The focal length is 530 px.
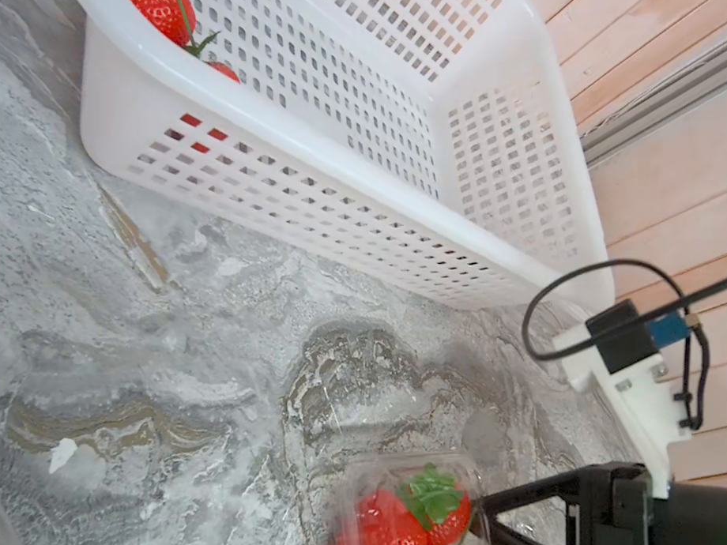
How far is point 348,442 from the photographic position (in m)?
0.286

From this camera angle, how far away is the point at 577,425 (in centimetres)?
48.1

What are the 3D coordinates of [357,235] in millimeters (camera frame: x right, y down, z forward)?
(-3, -16, 291)

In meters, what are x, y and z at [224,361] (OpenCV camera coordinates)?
(-0.067, 0.041, 0.253)

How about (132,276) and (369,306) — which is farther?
(369,306)

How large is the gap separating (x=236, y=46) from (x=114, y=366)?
0.208 meters

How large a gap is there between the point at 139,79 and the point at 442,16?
0.300 metres

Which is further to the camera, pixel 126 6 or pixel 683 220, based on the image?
pixel 683 220

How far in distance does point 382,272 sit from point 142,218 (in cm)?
15.0

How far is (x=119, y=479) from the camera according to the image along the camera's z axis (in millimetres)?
200

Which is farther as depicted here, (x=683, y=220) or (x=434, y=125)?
(x=683, y=220)

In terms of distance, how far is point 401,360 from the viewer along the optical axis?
1.125 feet

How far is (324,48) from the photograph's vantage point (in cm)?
41.2

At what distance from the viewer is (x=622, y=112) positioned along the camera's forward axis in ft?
2.479

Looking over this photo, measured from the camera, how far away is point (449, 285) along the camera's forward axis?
1.188ft

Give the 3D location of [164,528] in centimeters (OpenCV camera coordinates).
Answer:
(-7.9, 9.7, 20.3)

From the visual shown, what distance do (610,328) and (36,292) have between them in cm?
25.1

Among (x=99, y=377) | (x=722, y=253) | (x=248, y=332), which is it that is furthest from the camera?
(x=722, y=253)

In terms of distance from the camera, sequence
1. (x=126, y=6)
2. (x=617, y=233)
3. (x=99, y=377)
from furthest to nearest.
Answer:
(x=617, y=233) → (x=99, y=377) → (x=126, y=6)

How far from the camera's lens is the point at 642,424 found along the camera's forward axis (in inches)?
9.92

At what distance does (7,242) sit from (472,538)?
263mm

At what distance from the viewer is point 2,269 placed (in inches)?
8.05

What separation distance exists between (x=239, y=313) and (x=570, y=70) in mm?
579
